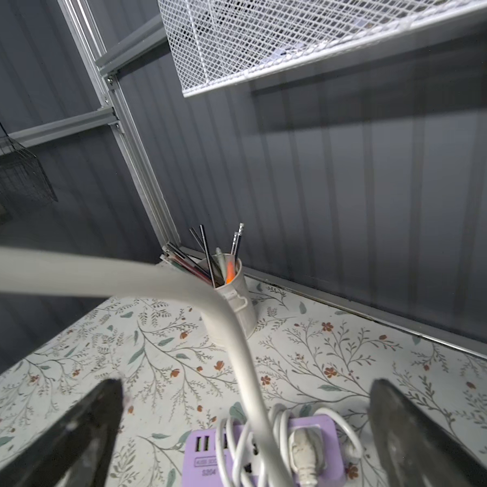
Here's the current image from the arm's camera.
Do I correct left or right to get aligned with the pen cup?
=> left
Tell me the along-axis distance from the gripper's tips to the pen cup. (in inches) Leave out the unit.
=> 10.5
